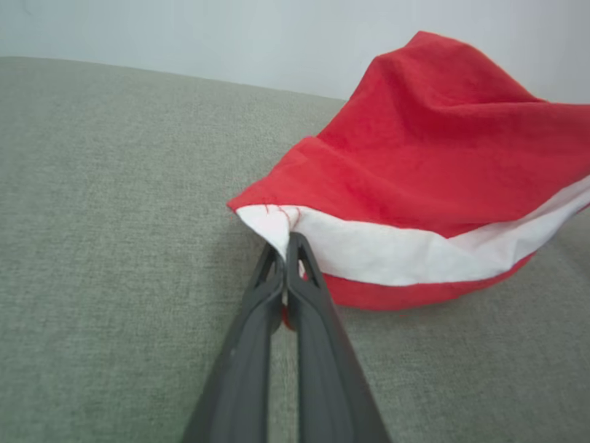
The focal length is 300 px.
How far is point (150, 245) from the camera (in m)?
0.153
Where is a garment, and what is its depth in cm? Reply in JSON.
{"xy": [446, 173], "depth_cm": 18.1}
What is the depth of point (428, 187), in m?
0.179
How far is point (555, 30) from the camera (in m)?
0.547
